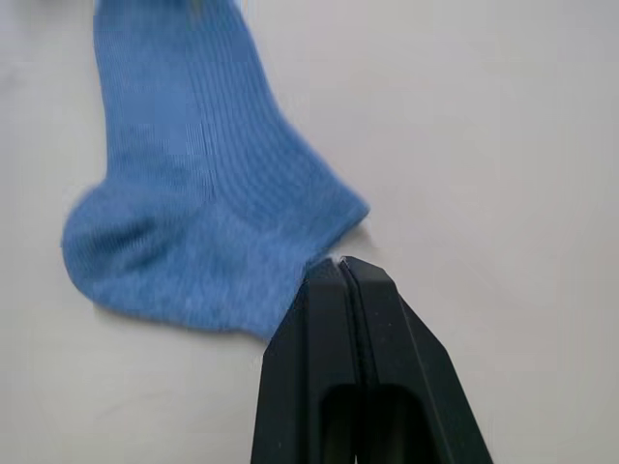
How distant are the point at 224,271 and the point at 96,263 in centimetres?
4.1

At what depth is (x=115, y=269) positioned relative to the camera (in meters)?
0.122

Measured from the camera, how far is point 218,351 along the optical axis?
0.117m

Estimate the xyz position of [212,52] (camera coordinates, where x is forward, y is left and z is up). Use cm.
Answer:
(18.6, 4.7, 9.0)

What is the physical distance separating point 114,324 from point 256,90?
115mm

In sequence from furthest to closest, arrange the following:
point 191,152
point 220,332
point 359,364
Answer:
point 191,152 > point 220,332 > point 359,364

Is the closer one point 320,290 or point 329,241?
point 320,290

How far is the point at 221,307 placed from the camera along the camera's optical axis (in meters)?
0.117

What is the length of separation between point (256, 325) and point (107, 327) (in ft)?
0.164

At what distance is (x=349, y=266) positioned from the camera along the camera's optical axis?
82mm

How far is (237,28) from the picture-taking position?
0.632 feet

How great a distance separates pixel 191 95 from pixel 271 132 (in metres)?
0.046

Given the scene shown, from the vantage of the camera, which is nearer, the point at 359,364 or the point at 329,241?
the point at 359,364

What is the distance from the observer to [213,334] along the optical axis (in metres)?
0.119

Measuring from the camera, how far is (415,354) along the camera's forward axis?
6.1cm

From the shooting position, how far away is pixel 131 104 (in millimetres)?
166

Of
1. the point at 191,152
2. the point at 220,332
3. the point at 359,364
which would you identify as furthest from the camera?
the point at 191,152

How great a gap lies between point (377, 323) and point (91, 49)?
220 mm

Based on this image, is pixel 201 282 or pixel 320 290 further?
pixel 201 282

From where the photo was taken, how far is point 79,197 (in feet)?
0.487

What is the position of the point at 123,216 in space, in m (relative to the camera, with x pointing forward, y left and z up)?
(0.126, 0.062, 0.006)

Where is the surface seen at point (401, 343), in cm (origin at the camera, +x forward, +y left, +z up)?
(6.3, -1.6, -1.8)

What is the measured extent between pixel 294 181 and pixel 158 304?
0.064 metres
